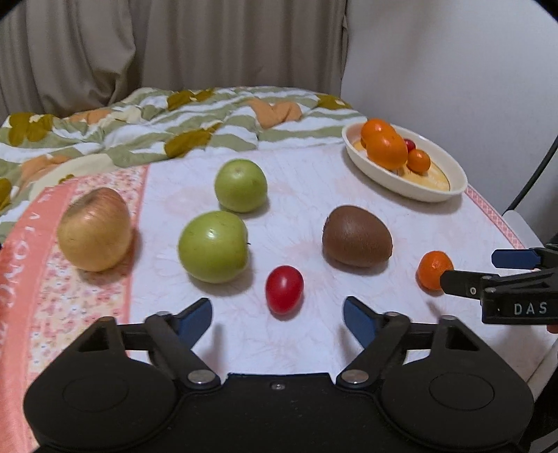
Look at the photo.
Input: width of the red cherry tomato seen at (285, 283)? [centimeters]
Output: 2.6
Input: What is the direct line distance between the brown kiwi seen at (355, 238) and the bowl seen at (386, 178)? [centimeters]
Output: 12.2
